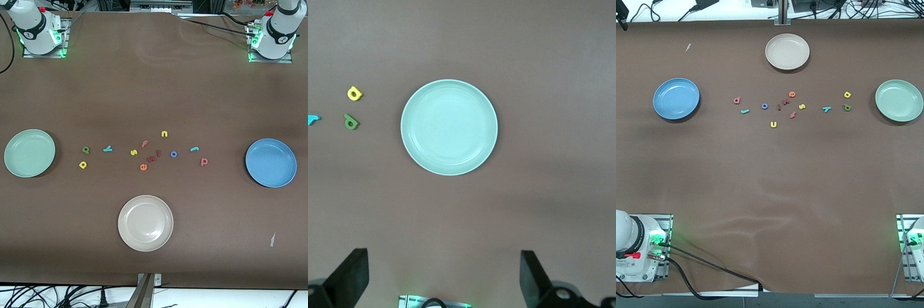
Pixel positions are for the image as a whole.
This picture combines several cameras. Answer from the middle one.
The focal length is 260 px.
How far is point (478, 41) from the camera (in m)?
0.508
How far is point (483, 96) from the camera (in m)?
0.517
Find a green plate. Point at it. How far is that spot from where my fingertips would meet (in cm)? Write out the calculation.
Where the fingertips would meet: pixel (446, 256), depth ≈ 16.4 cm
Green plate: pixel (448, 127), depth ≈ 55.1 cm
Forward = object depth − fingertip depth = 55.1 − 16.4 = 38.7 cm
Right of the fingertips ≈ -2.1 cm
Down from the fingertips ≈ -13.2 cm
Total distance = √(forward² + right² + down²) = √(38.7² + (-2.1)² + (-13.2)²) = 40.9 cm
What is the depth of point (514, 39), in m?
0.505
